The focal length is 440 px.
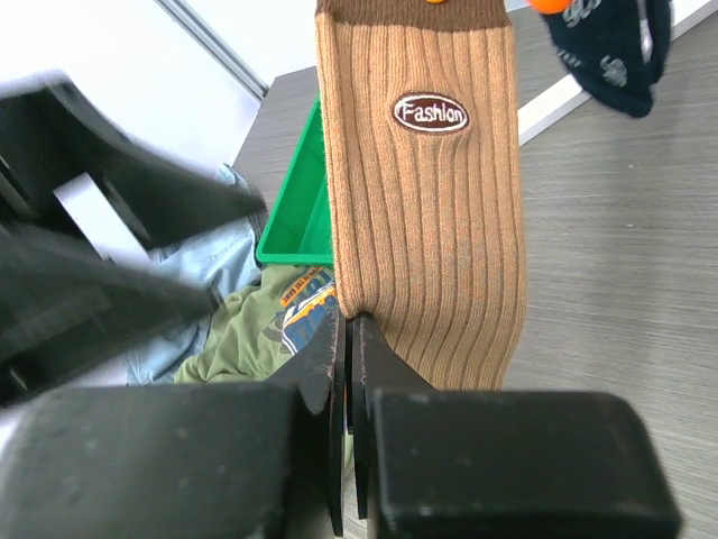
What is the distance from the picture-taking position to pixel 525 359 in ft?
1.289

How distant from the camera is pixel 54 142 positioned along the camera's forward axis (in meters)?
0.214

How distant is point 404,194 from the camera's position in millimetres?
138

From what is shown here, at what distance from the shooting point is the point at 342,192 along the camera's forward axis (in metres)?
0.132

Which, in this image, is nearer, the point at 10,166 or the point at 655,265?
the point at 10,166

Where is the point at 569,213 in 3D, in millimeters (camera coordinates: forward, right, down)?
(428, 204, -54)

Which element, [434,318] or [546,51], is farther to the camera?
[546,51]

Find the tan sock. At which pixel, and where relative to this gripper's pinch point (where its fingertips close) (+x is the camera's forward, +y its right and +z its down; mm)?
[420, 225], offset (-10, 22, -32)

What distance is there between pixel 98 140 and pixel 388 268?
173 mm

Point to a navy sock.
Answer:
(611,56)

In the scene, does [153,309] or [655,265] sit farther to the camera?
[655,265]

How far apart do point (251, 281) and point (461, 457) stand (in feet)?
2.029

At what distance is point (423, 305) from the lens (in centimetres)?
14.0

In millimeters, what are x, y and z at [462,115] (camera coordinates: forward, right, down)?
(143, 33, -50)

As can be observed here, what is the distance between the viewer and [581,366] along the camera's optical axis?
1.198 feet

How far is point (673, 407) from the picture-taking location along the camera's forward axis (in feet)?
1.050

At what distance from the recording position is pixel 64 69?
68.2 centimetres

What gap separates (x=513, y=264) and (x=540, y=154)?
14.84 inches

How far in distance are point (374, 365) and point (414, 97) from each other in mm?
88
